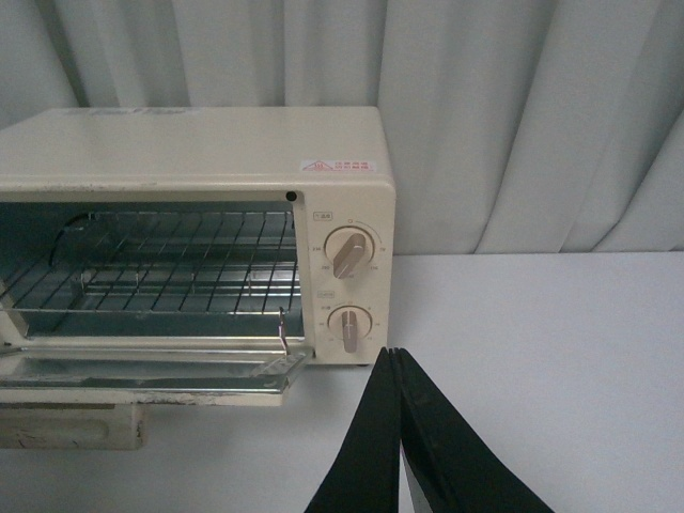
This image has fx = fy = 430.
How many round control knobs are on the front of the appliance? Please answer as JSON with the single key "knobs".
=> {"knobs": 2}
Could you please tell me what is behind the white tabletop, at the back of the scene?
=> A pale grey curtain
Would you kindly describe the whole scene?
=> A cream-coloured toaster oven stands on a white surface with its door open, showing a wire rack inside. A pale, draped curtain hangs behind it. A dark, pointed gripper reaches in from the bottom of the view.
Can you tell me whether the spot at pixel 559,66 or the label located at 339,165 is closer to the camera?
=> The label located at 339,165.
